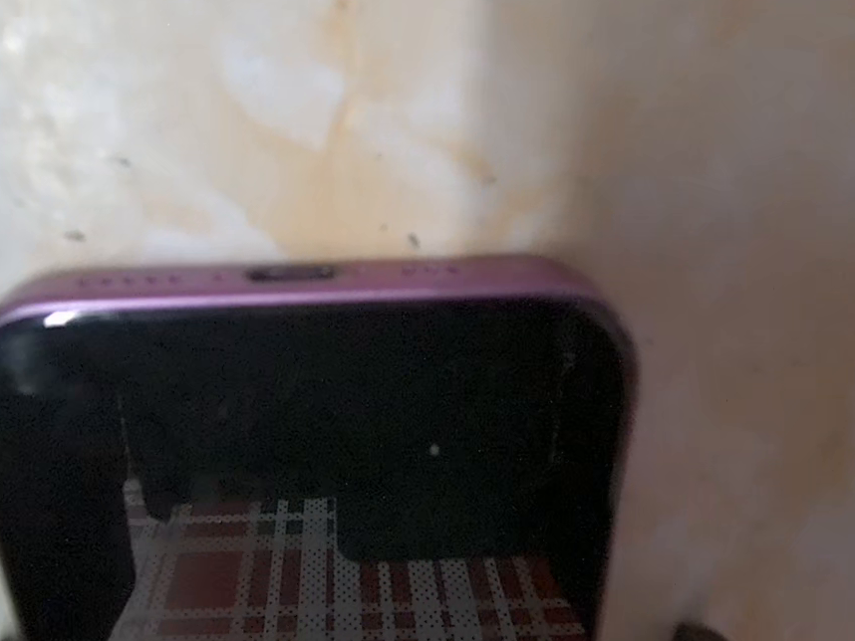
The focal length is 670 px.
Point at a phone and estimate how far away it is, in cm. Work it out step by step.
Pixel: (294, 466)
Edges: (15, 606), (601, 586)
Size in the image = √((601 − 15)² + (606 − 586)²) = 586 px
True size ≈ 7.1 cm
Distance = focal length × true size / size in the image = 670 × 7.1 / 586 = 8.1 cm
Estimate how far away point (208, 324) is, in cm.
6.8
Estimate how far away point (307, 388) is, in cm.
7.1
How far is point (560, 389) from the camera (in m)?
0.07
